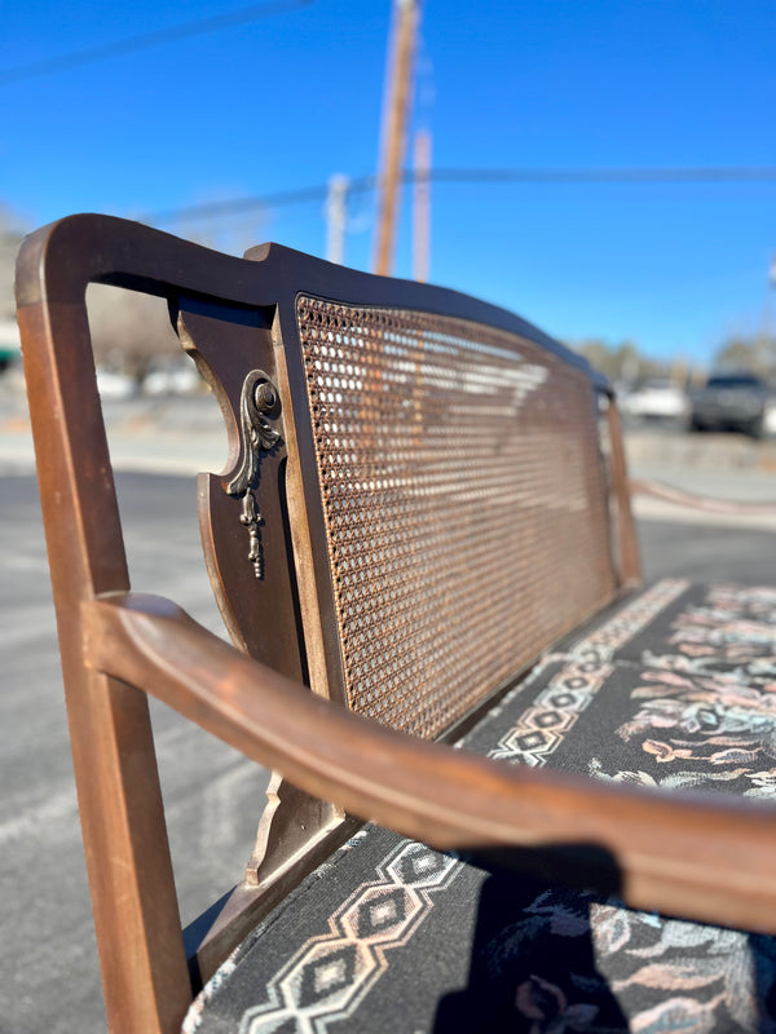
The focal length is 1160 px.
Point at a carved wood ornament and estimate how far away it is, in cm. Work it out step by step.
Location: (251, 453)
Opposite edges: (256, 577), (259, 370)
Span in the image = √((259 - 256)² + (577 - 370)²) = 207 px
Actual span ≈ 14.8 cm
Distance from the camera = focal length × actual span / span in the image = 1160 × 14.8 / 207 = 82.9 cm
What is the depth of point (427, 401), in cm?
103.1
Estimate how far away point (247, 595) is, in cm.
82.0
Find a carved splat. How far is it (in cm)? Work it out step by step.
Location: (256, 582)
Opposite edges: (230, 308), (277, 897)
Span in the image = √((277 - 230)² + (897 - 308)²) = 591 px
Actual span ≈ 42.0 cm
Distance from the camera = focal length × actual span / span in the image = 1160 × 42.0 / 591 = 82.4 cm
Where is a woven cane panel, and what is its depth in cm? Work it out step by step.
Location: (449, 503)
Opposite edges: (426, 317), (472, 705)
Span in the image = √((472 - 426)² + (705 - 317)²) = 391 px
Actual span ≈ 34.7 cm
Distance from the camera = focal length × actual span / span in the image = 1160 × 34.7 / 391 = 102.9 cm
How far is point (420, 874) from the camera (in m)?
0.832
